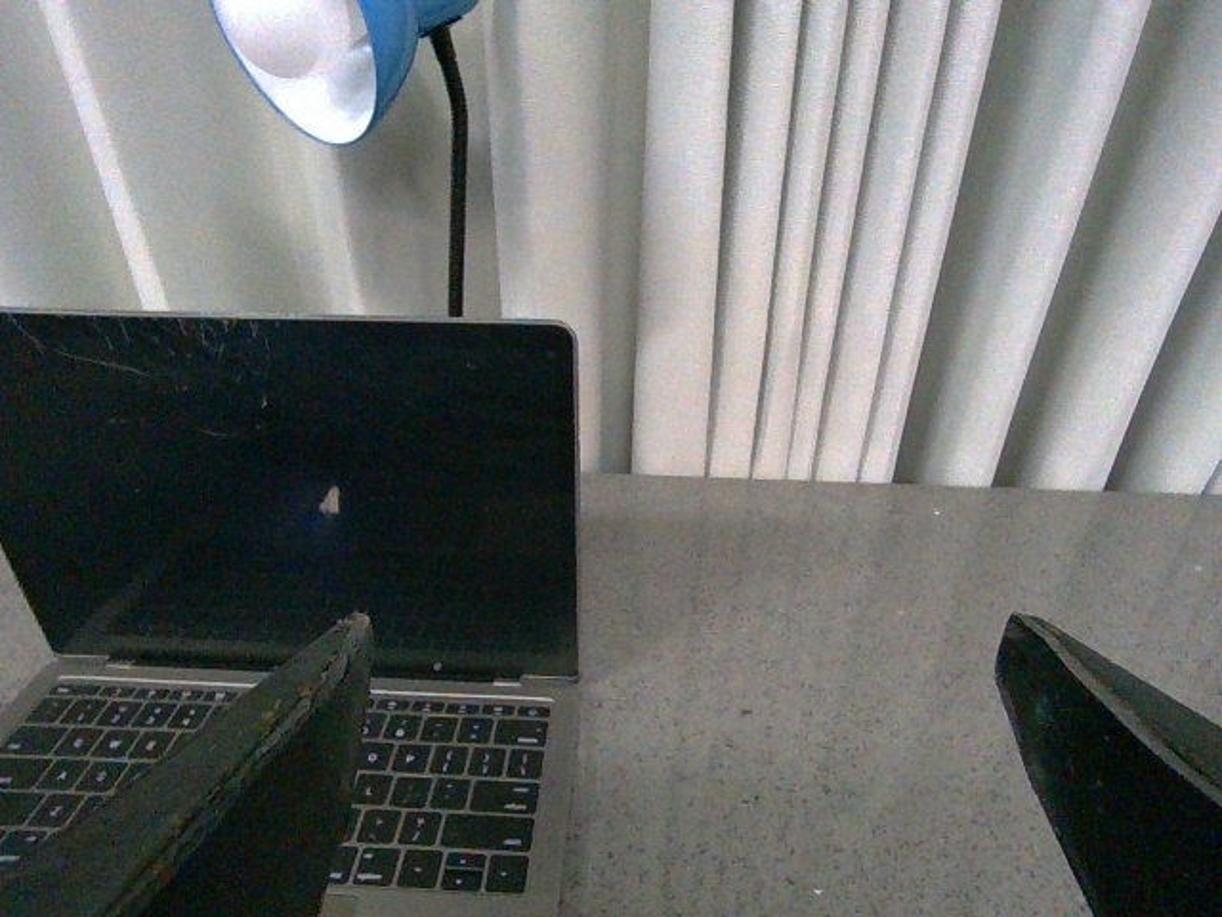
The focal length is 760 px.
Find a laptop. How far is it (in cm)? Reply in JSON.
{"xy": [222, 486], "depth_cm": 36.8}
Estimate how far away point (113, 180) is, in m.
0.518
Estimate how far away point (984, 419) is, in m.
0.602
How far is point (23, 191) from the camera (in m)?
0.558
